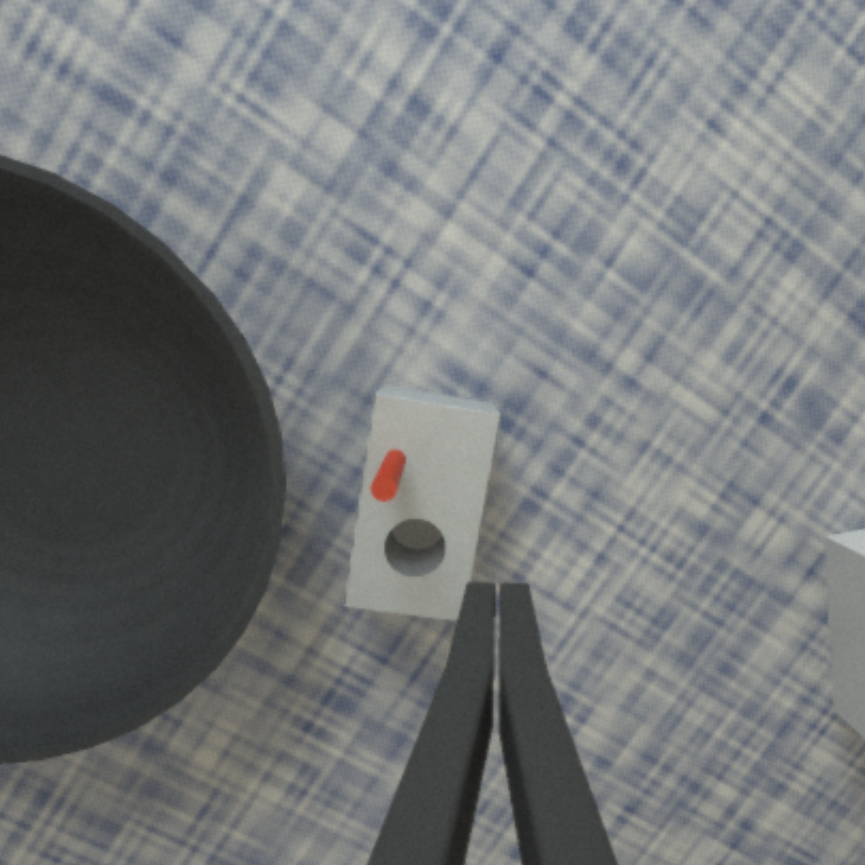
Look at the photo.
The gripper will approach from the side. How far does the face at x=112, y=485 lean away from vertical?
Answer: 90 deg.
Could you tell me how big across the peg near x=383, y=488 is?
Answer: 6 mm.
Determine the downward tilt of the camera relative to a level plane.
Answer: 81 deg.
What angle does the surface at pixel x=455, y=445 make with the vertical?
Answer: 90 deg.
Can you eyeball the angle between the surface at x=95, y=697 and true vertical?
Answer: 26 deg.
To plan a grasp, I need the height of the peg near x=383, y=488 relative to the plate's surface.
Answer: 35 mm.
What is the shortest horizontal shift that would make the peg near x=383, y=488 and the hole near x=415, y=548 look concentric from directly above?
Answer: 28 mm.
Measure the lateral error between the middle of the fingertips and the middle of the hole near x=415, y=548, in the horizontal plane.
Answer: 21 mm.
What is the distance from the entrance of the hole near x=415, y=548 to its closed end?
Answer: 24 mm.
